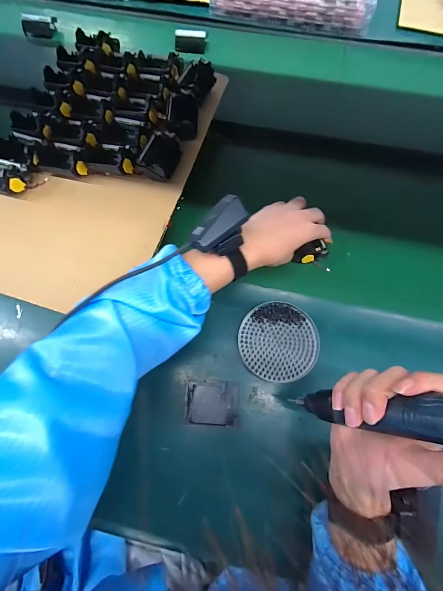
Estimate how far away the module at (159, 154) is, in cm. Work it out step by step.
Endpoints: (172, 134), (149, 177)
Real size ~ 7.8 cm
Size in the image = sqrt((172 - 149)**2 + (177 - 134)**2) = 49 px
Focal length ~ 280 px
Distance from the camera = focal length * real size / size in the image = 280 * 7.8 / 49 = 44.6 cm
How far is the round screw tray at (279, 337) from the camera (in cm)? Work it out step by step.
Endpoints: (237, 342), (320, 342)
Real size ~ 12.2 cm
Size in the image = 320 - 237 = 83 px
Distance from the camera = focal length * real size / size in the image = 280 * 12.2 / 83 = 41.2 cm
